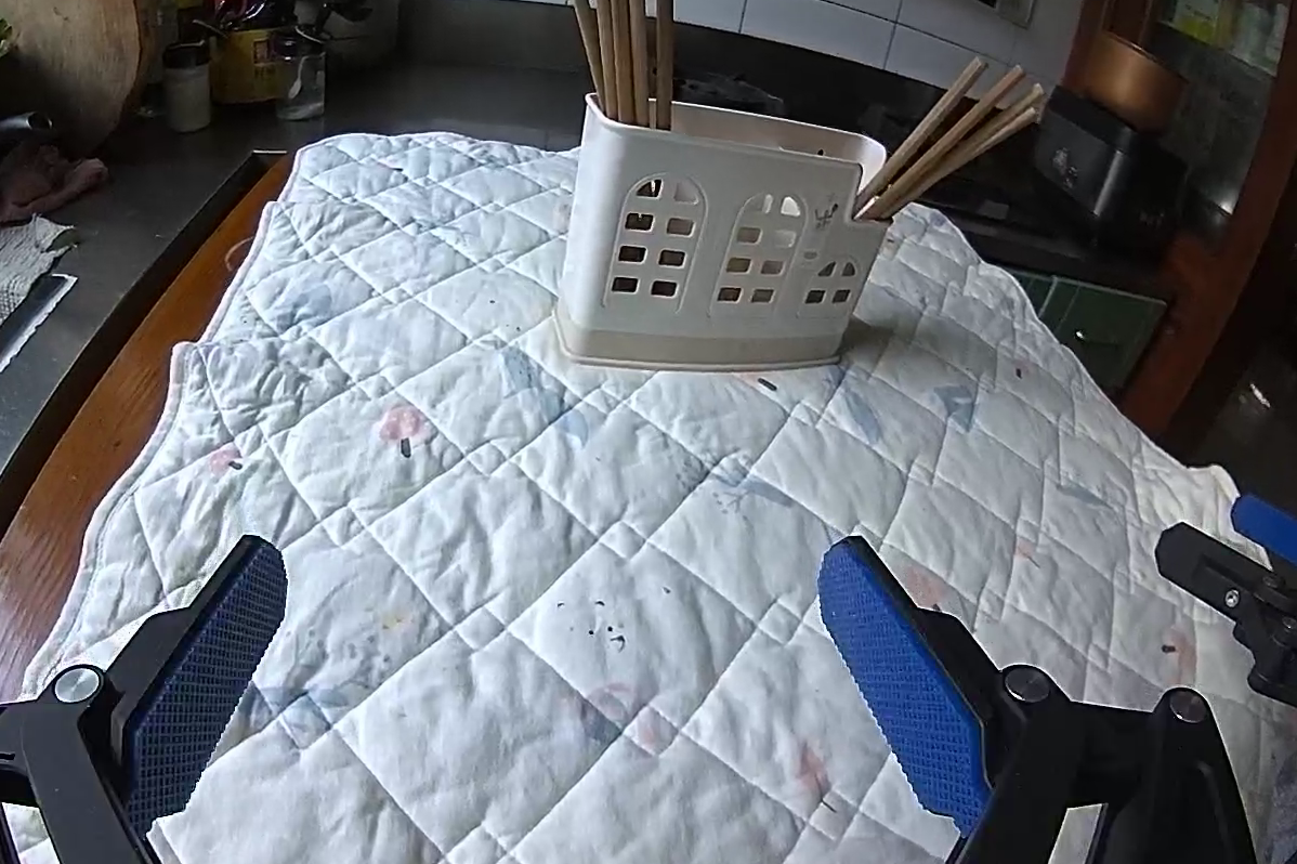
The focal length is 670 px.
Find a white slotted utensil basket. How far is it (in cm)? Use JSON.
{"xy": [717, 243], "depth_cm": 34.8}
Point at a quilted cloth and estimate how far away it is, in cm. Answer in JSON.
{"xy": [554, 736], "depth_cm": 20.8}
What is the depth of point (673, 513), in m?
0.302
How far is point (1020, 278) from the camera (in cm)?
82.8
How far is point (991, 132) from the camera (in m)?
0.296
